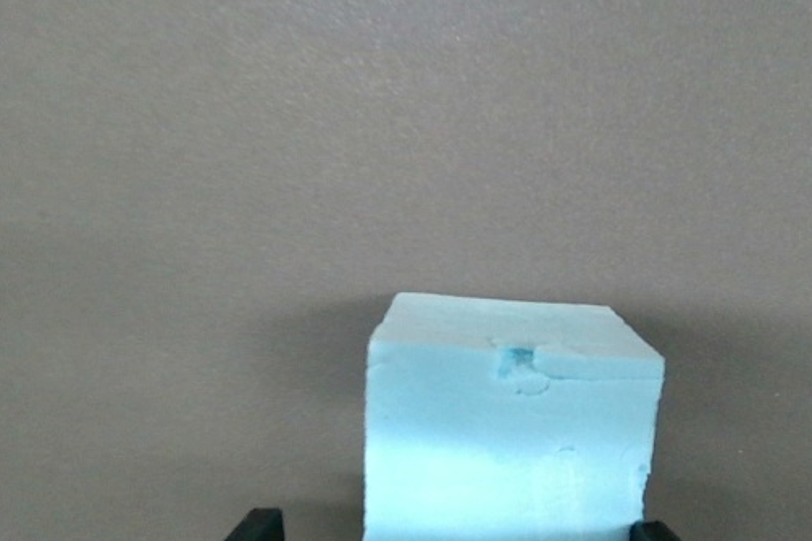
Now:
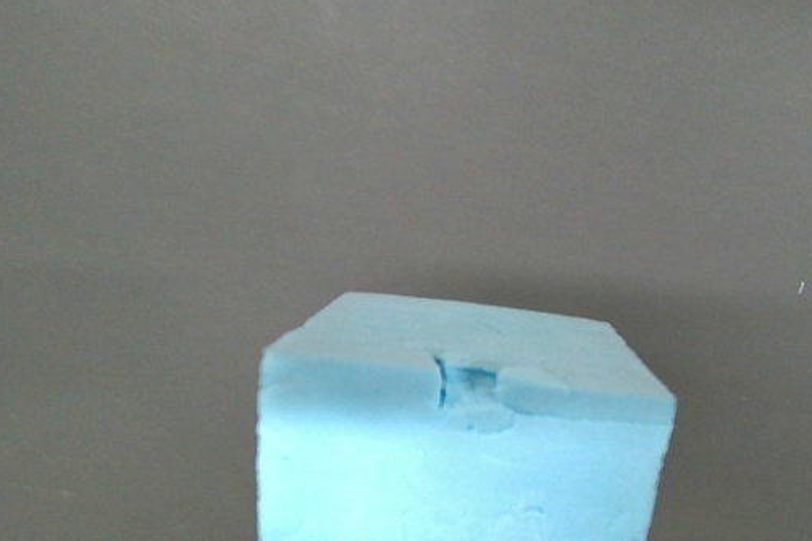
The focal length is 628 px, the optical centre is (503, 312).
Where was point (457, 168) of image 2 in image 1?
[526, 188]
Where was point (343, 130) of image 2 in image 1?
[262, 95]
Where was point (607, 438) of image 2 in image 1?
moved
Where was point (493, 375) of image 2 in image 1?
moved
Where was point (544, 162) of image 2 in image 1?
[731, 175]
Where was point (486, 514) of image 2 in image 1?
moved
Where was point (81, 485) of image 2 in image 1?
out of view
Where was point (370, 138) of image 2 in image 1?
[325, 114]
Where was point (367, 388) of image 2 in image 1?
moved
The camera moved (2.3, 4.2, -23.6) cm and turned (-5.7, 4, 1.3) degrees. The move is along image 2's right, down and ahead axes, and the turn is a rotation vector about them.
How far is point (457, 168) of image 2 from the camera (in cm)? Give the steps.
Same point in image 1: (526, 188)
Lens distortion: small
Corrected for the turn = (526, 188) rotated by (5.7, -4, -1.3) degrees = (479, 122)
Disparity in y = 122 - 168 = -46 px
Pixels from centre = 122 - 312 = -190 px
Depth = (focal length * move down - pixels from centre * move ahead) / disparity = (628 * 4.2 - (-190) * (-23.6)) / (-46) = (2637.6 - 4484) / (-46) = -1846.4 / (-46) = 40.1 cm
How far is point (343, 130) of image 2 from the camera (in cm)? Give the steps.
Same point in image 1: (262, 95)
Lens distortion: small
Corrected for the turn = (262, 95) rotated by (5.7, -4, -1.3) degrees = (193, 21)
Disparity in x = 193 - 343 = -150 px
Pixels from centre = 193 - 503 = -310 px
Depth = (focal length * move right - pixels from centre * move ahead) / disparity = (628 * 2.3 - (-310) * (-23.6)) / (-150) = (1444.4 - 7316) / (-150) = -5871.6 / (-150) = 39.1 cm
